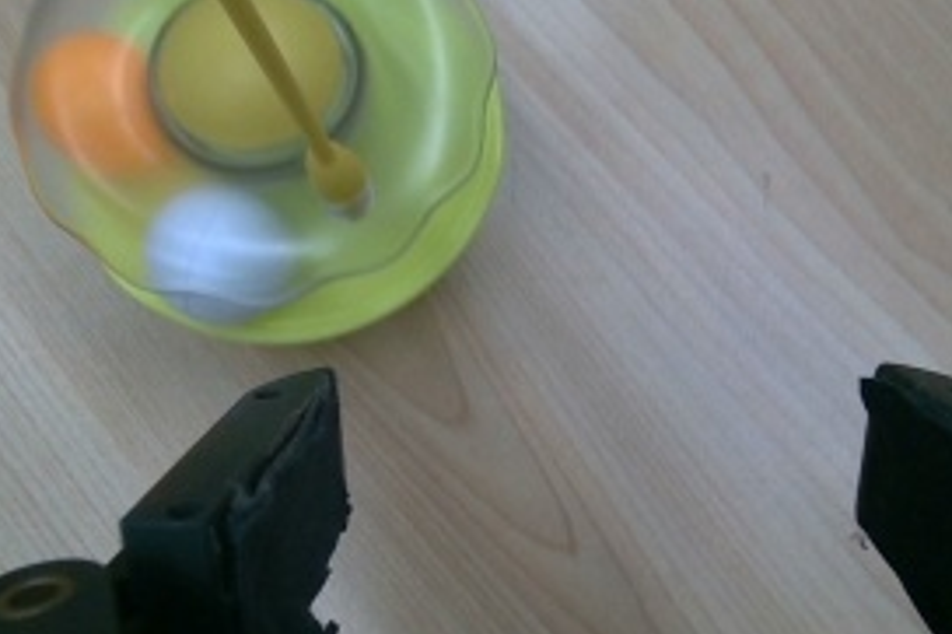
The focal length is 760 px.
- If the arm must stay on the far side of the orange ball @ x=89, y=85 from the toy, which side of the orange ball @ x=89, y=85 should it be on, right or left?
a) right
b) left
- b
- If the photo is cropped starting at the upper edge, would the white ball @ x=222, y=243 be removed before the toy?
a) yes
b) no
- b
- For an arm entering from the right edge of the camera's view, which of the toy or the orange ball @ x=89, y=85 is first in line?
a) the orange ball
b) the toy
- b
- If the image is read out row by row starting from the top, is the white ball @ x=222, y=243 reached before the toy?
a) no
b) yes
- a
